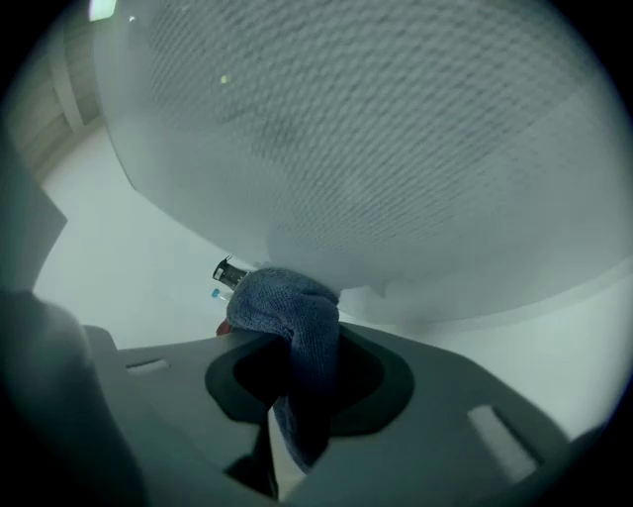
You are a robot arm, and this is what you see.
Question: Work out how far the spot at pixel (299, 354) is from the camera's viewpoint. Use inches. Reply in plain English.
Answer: The z-distance from the camera to the spot at pixel (299, 354) is 2.7 inches.

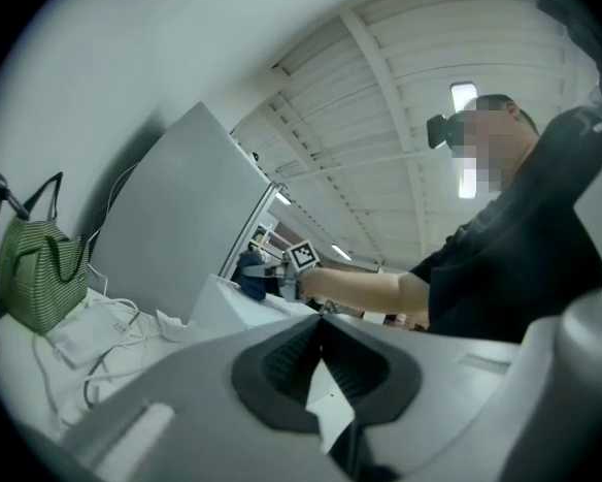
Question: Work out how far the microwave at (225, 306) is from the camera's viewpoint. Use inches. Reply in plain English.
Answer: The z-distance from the camera to the microwave at (225, 306) is 11.2 inches.

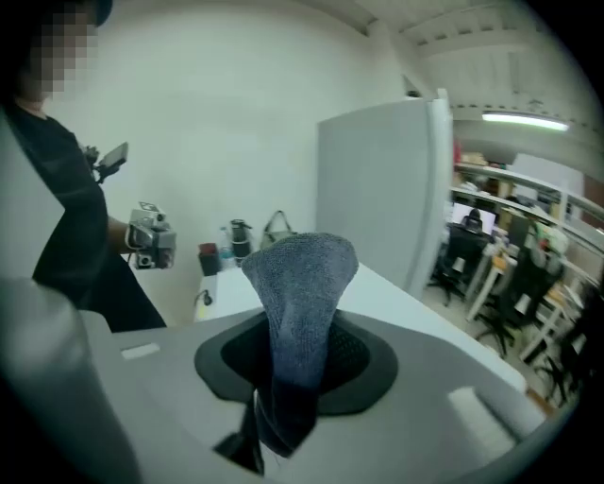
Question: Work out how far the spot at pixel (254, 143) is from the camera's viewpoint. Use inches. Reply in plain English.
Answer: The z-distance from the camera to the spot at pixel (254, 143) is 23.7 inches.

